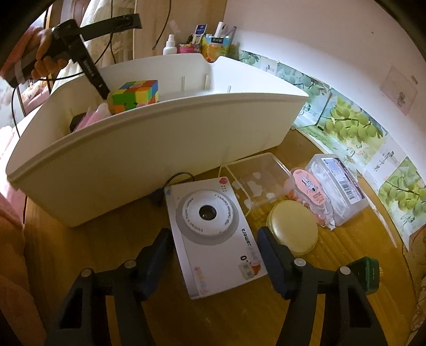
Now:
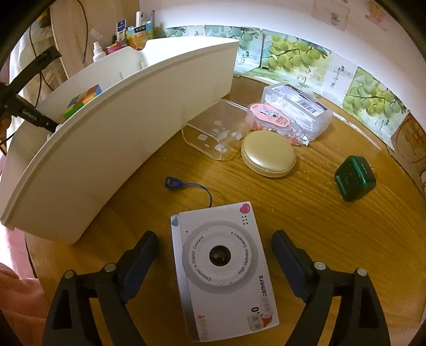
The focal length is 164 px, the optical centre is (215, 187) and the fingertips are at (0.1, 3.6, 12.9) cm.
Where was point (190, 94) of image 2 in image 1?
[241, 136]
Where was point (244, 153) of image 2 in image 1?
[270, 219]
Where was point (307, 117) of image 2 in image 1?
[343, 201]
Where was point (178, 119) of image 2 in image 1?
[219, 157]
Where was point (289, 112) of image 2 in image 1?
[328, 189]
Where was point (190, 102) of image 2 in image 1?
[237, 145]
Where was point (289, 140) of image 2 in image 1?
[317, 220]
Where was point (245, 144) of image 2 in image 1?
[274, 212]
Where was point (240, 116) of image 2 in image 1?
[280, 178]
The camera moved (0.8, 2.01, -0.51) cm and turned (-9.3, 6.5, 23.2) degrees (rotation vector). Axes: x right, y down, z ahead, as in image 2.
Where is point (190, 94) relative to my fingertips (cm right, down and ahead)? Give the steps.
Same point in image 1: (241, 136)
Lens distortion: too large to triangulate
Depth: about 14.3 cm
Right of the camera: about -2.5 cm
Down from the camera: about -9.3 cm
Offset = (right, down, depth) - fingertips = (-2.5, -9.3, 14.3) - (0.1, 3.6, 12.9) = (-2.6, -12.9, 1.4) cm
Would the fingertips close on that exact spot? no
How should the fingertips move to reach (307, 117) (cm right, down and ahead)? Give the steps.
Same point in image 1: (343, 201)
Lens distortion: too large to triangulate
Depth: about 15.1 cm
Right of the camera: about 10.3 cm
Down from the camera: about -7.9 cm
Offset = (right, down, depth) - fingertips = (10.3, -7.9, 15.1) - (0.1, 3.6, 12.9) = (10.2, -11.5, 2.2) cm
Would the fingertips close on that exact spot? no
